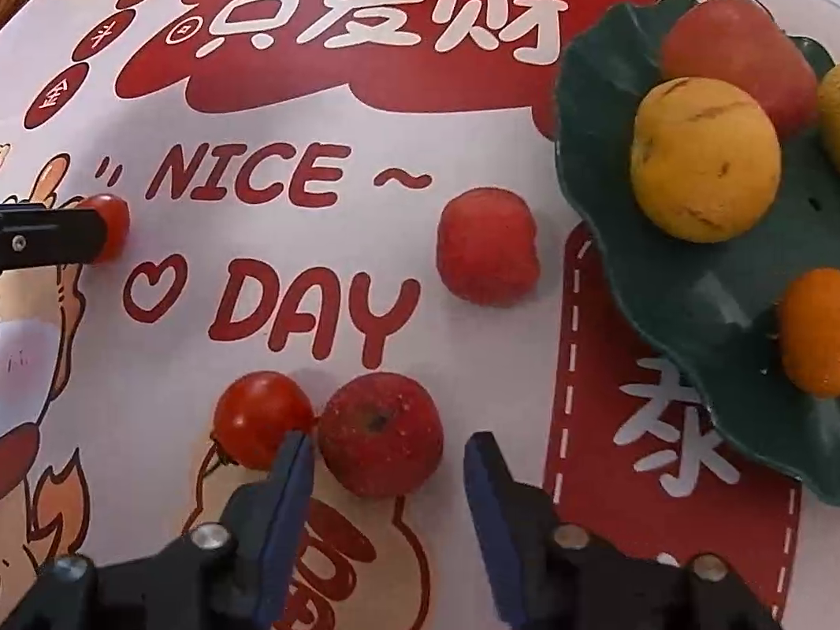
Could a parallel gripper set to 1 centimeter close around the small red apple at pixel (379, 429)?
Nope.
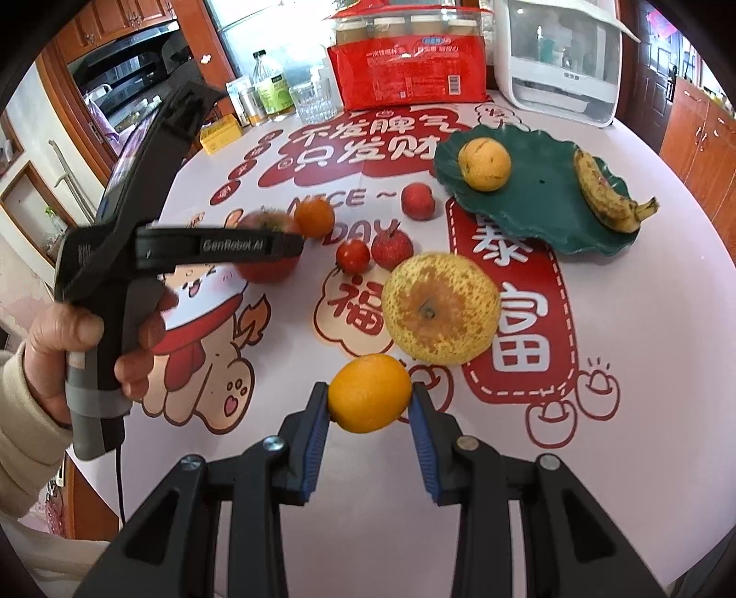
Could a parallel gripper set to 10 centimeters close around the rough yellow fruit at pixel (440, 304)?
Yep.
